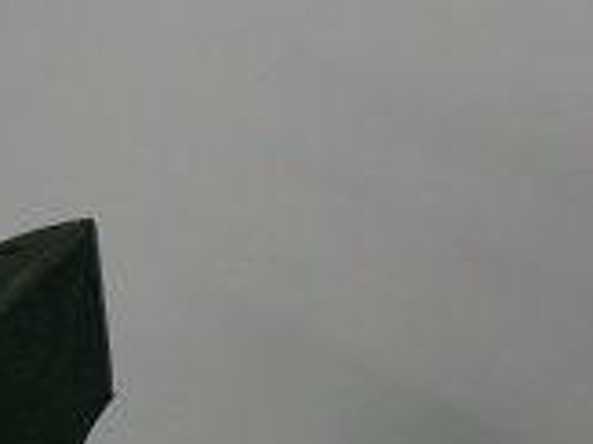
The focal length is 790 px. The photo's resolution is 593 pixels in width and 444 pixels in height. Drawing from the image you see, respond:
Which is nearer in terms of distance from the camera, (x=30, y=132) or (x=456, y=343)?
(x=456, y=343)

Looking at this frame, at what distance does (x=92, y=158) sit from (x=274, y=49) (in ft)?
0.174

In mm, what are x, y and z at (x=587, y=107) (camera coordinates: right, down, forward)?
(70, -28, 184)

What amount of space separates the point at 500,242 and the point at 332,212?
36mm

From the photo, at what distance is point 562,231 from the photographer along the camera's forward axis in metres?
0.163

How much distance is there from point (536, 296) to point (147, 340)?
7.6 cm

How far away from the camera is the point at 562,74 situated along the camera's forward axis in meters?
0.191

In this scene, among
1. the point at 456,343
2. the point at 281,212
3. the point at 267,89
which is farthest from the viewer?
the point at 267,89

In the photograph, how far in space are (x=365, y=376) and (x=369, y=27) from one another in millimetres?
98

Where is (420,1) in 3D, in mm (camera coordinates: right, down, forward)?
(34, -59, 210)

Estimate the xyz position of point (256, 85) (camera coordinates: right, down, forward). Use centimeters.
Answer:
(-0.9, -3.3, 19.4)

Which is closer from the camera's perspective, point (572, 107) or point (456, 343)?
point (456, 343)

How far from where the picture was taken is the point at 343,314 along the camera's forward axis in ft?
0.509

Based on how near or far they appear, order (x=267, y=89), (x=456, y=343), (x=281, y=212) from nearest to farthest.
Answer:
(x=456, y=343), (x=281, y=212), (x=267, y=89)

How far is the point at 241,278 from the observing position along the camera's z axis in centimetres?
16.2

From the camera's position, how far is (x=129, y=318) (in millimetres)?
158

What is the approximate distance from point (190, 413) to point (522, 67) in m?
0.115

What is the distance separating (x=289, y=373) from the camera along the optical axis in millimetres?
149

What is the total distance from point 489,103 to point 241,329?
8.1cm

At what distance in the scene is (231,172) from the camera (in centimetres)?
17.8

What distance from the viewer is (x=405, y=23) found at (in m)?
0.205

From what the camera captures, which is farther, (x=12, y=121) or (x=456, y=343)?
(x=12, y=121)

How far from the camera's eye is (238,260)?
16.4 centimetres
